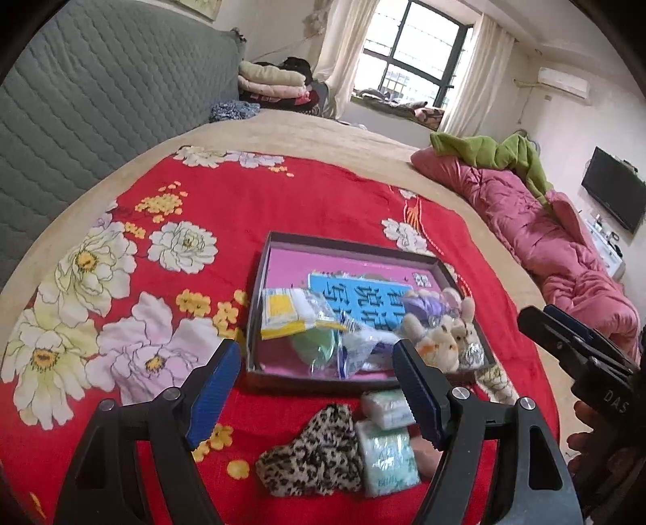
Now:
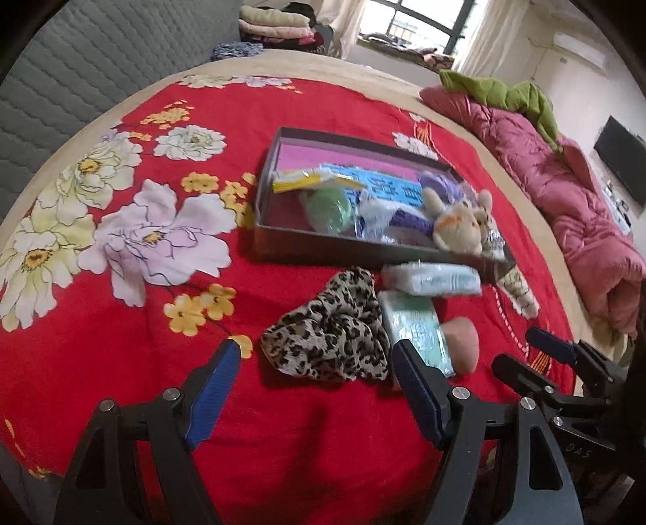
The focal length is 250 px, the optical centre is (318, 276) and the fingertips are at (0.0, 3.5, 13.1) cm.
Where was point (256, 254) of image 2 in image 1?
[248, 386]
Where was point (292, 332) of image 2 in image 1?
[280, 468]
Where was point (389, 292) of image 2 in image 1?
[365, 422]
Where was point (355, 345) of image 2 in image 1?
[333, 471]
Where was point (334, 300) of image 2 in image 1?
[315, 441]
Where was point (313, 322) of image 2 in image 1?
[297, 460]
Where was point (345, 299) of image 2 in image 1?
[324, 438]
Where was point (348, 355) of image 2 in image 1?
[326, 479]
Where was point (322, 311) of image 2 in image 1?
[305, 450]
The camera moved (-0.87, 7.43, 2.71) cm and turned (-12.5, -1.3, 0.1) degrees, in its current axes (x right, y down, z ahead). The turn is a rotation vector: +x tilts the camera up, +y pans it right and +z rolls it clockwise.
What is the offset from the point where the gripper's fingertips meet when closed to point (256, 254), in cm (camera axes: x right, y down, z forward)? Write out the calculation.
Match in image 1: (248, 386)
Lens distortion: too large to triangulate
Depth ≈ 20.5 cm
Right of the camera ≈ -5.2 cm
Down from the camera ≈ -1.9 cm
Offset = (right, down, depth) - fingertips = (-5.2, -1.9, 20.5) - (0.0, 3.5, 13.1) = (-5.2, -5.4, 7.4) cm
Between the fingers? no
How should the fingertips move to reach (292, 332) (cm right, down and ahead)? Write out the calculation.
Match in image 1: (280, 468)
Lens distortion: too large to triangulate
Depth ≈ 14.4 cm
Right of the camera = (x - centre x) · depth / focal length = (292 - 318) · 14.4 / 250 = -1.5 cm
Down from the camera = (y - centre y) · depth / focal length = (332 - 276) · 14.4 / 250 = 3.2 cm
Offset = (right, down, depth) - fingertips = (-1.5, 3.2, 14.4) - (0.0, 3.5, 13.1) = (-1.5, -0.3, 1.3) cm
Between the fingers? maybe
